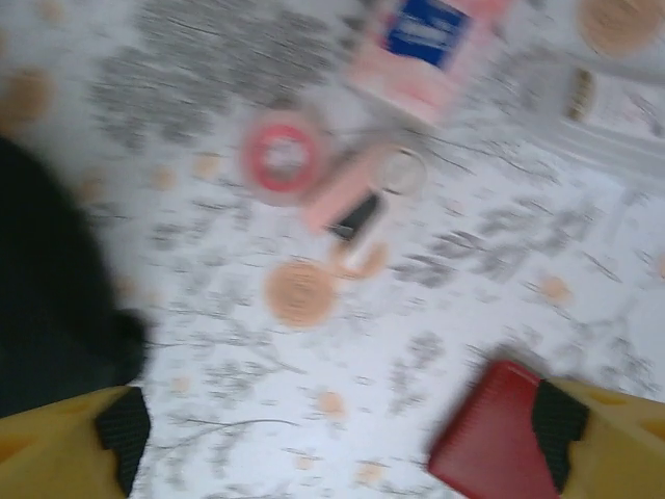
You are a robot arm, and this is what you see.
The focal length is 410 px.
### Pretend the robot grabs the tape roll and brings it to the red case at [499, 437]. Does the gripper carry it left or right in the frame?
right

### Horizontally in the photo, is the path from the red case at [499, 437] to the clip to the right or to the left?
left

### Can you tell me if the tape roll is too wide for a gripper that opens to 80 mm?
no

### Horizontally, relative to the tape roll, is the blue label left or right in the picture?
right

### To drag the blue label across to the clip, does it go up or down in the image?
down

